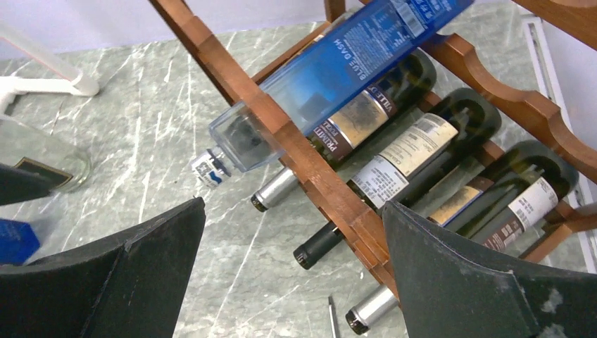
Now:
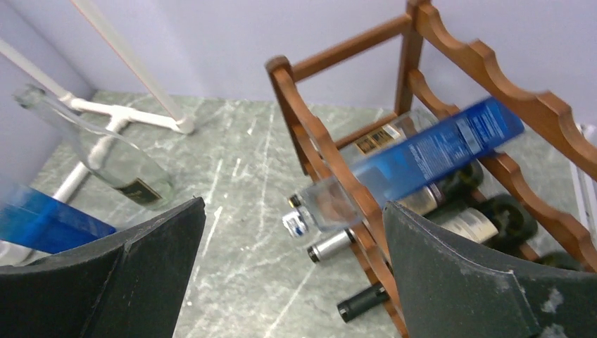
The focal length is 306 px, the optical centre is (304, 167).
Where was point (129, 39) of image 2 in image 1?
out of view
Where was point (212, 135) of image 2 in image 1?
[123, 92]
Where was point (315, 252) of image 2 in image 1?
[259, 200]
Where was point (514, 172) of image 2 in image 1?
[468, 54]
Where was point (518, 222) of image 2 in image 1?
[478, 118]
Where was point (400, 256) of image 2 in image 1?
on the gripper
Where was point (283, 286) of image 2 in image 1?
[234, 245]
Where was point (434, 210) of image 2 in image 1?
[386, 123]
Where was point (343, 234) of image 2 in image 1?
[288, 173]
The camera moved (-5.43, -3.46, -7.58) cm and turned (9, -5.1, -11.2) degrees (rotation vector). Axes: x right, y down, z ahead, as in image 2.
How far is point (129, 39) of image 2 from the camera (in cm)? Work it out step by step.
Match in image 1: out of view, so can't triangulate
Depth by eye ≈ 66.6 cm
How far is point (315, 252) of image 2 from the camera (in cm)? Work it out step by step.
Match in image 1: (259, 200)
Lens distortion: small
Corrected for the turn = (259, 200) rotated by (-9, 5.1, 11.2) degrees = (275, 242)
Disparity in x = 275 − 315 = -40 px
Pixels from centre = 275 − 304 = -29 px
Depth = (focal length × move right − pixels from centre × move ahead) / disparity = (306 × (-5.43) − (-29) × (-7.58)) / (-40) = (-1661.58 − 219.82) / (-40) = -1881.4 / (-40) = 47.0 cm
